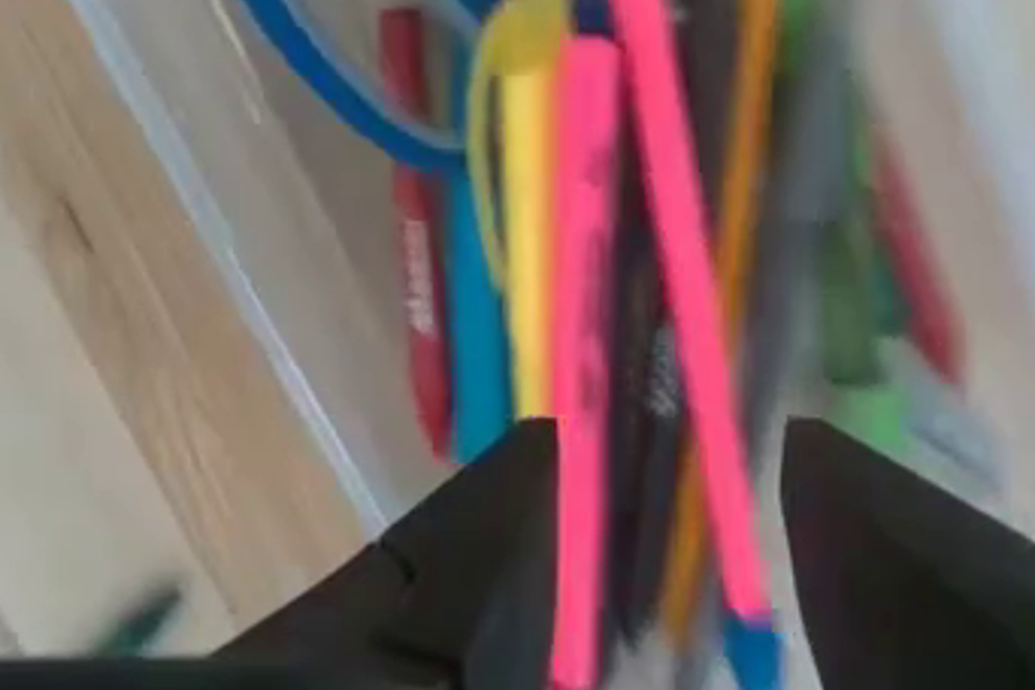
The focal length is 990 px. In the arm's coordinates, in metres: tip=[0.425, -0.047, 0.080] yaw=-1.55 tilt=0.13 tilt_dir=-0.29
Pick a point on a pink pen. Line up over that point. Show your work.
Pink pen: at (652, 161)
Going straight down, the gripper lands at: (632, 318)
Offset right in the picture ≈ 0.003 m
Offset up in the picture ≈ 0.028 m
Picture right, in the arm's axes = (cos(yaw), sin(yaw)) = (cos(-1.55), sin(-1.55)) = (0.021, -1.000)
Picture up, in the arm's axes = (-sin(yaw), cos(yaw)) = (1.000, 0.021)
Move = offset right × picture right + offset up × picture up = 0.003 × (0.021, -1.000) + 0.028 × (1.000, 0.021) = (0.028, -0.002) m
Goal = tip + move = (0.425, -0.047) + (0.028, -0.002) = (0.453, -0.049) m
Distance to move = √(0.028² + (-0.002)²) = 0.028 m
Lined up before moving (within 0.02 m)? 0.028 ≥ 0.02, so no
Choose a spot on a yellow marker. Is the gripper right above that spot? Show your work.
Yellow marker: at (512, 131)
Going straight down, the gripper lands at: (632, 318)
Offset right in the picture ≈ -0.019 m
Offset up in the picture ≈ 0.032 m
Picture right, in the arm's axes = (cos(yaw), sin(yaw)) = (cos(-1.55), sin(-1.55)) = (0.021, -1.000)
Picture up, in the arm's axes = (-sin(yaw), cos(yaw)) = (1.000, 0.021)
Move = offset right × picture right + offset up × picture up = -0.019 × (0.021, -1.000) + 0.032 × (1.000, 0.021) = (0.032, 0.020) m
Goal = tip + move = (0.425, -0.047) + (0.032, 0.020) = (0.457, -0.027) m
Distance to move = √(0.032² + 0.020²) = 0.038 m
Lined up (within 0.02 m)? 0.038 ≥ 0.02, so no
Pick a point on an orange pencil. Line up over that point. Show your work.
Orange pencil: at (752, 71)
Going straight down, the gripper lands at: (632, 318)
Offset right in the picture ≈ 0.019 m
Offset up in the picture ≈ 0.042 m
Picture right, in the arm's axes = (cos(yaw), sin(yaw)) = (cos(-1.55), sin(-1.55)) = (0.021, -1.000)
Picture up, in the arm's axes = (-sin(yaw), cos(yaw)) = (1.000, 0.021)
Move = offset right × picture right + offset up × picture up = 0.019 × (0.021, -1.000) + 0.042 × (1.000, 0.021) = (0.042, -0.018) m
Goal = tip + move = (0.425, -0.047) + (0.042, -0.018) = (0.467, -0.065) m
Distance to move = √(0.042² + (-0.018)²) = 0.046 m
Lined up before moving (within 0.02 m)? 0.046 ≥ 0.02, so no
